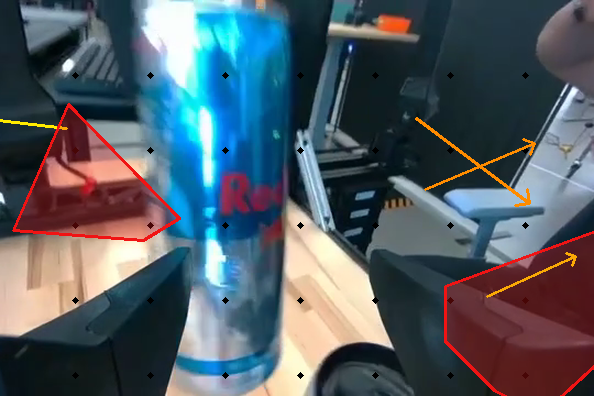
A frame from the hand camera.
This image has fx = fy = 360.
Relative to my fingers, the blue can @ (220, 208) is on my left.
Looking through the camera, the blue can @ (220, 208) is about 4.5 in away.
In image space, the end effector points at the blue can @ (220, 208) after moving up.
